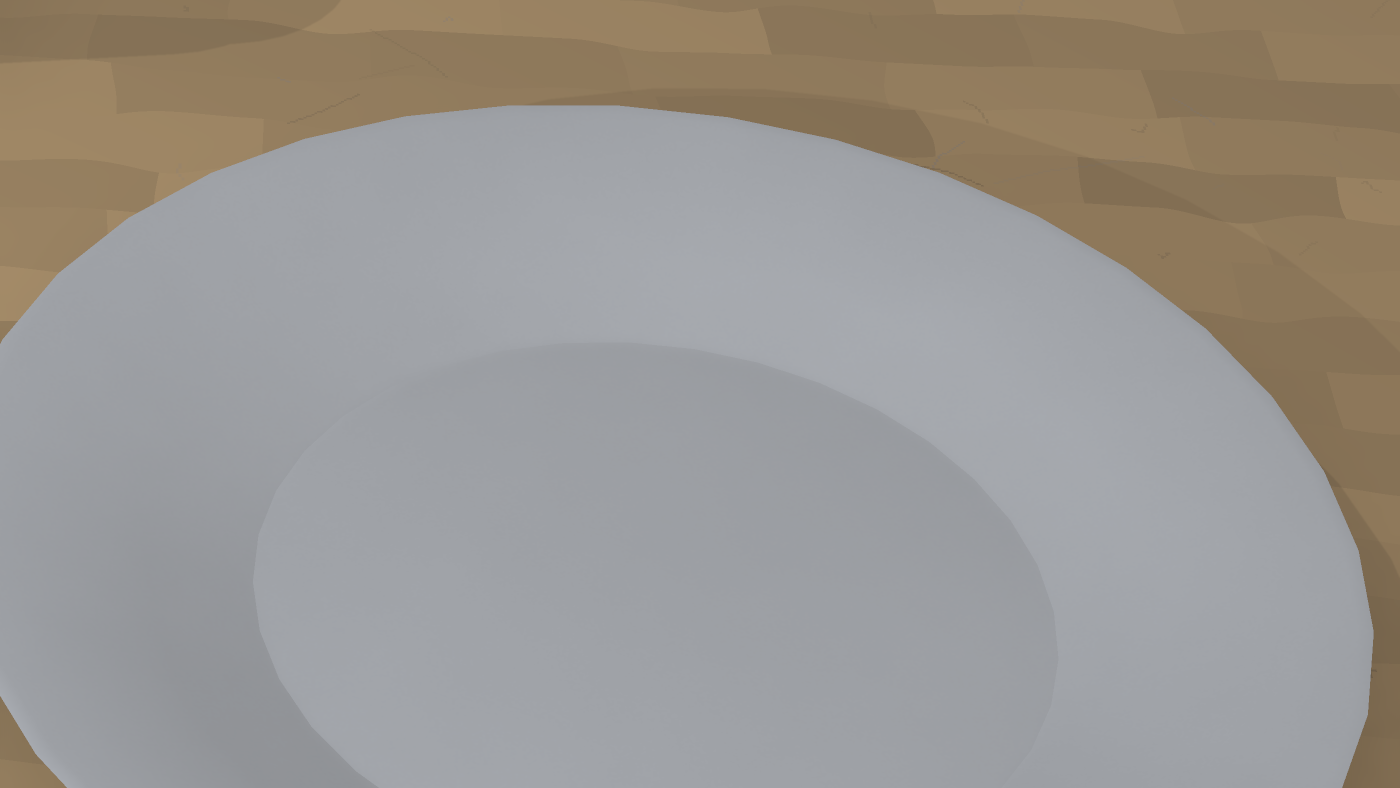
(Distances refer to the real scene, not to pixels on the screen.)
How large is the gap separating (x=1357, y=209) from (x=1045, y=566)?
0.497 feet

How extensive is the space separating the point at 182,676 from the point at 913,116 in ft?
0.809

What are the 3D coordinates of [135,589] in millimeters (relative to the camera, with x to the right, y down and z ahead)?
(-99, 34, 741)

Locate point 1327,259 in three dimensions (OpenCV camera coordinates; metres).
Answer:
(0.131, -0.028, 0.883)

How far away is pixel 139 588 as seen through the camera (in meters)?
0.741

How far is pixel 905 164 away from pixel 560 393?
9.3 centimetres

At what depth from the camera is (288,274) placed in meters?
0.811

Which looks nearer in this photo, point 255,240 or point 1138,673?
point 1138,673

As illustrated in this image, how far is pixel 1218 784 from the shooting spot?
0.731 metres

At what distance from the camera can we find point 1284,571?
774mm

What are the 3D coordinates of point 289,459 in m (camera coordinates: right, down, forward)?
(-0.076, 0.012, 0.783)

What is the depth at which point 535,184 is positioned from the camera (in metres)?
0.840

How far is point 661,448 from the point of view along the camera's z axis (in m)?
0.800

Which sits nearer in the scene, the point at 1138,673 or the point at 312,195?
the point at 1138,673

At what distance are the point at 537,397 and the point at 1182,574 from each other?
5.02 inches

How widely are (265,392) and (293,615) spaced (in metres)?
0.057

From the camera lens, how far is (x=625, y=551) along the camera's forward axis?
0.776 m

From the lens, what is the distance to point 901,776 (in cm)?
74.0

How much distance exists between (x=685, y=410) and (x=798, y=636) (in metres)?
0.065

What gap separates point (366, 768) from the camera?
2.375 ft
